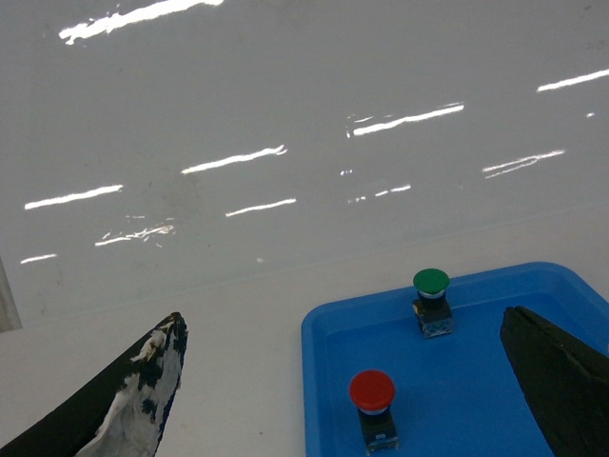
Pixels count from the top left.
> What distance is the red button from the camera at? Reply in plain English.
From the viewpoint of this photo, the red button is 12.1 in away.
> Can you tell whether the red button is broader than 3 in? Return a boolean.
False
